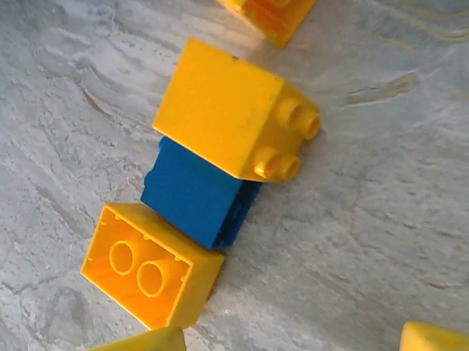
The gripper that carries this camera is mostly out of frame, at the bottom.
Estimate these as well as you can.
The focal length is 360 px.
Is the yellow lego at [229, 110] on the left or right of the gripper as seen in the photo?
Left
how do i move the hand so it points straight at the yellow brick at [274, 8], left/right and up/down
I need it in inches. No need to be exact.
Left 0 inches, up 3 inches
Operator here: in the gripper camera, should I jog up or down to aim at the yellow lego at [229, 110]?
Up
Teleop check — nudging the hand 4 inches forward, would it still be short of the yellow lego at [229, 110]?
No
How far away does the yellow brick at [274, 8] sit from the point where this was shot? I need it in inches. No need to be exact.
5 inches
